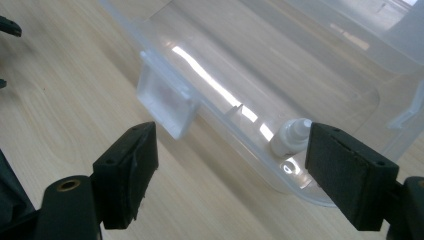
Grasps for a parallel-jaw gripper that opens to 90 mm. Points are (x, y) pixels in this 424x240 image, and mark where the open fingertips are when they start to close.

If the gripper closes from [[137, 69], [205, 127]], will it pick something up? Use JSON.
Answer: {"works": true}

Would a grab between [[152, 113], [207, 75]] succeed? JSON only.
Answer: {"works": true}

